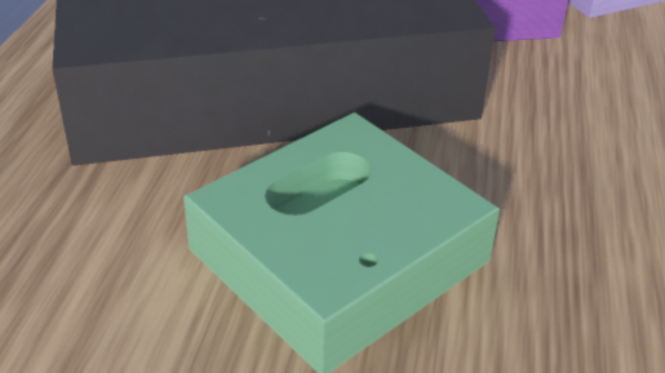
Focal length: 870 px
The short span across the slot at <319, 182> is 0.017 metres.
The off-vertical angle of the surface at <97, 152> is 0°.
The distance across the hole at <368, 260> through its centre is 0.005 metres.
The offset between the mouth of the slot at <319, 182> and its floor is 0.011 metres.
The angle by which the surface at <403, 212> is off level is 0°.
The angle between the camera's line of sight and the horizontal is 40°.
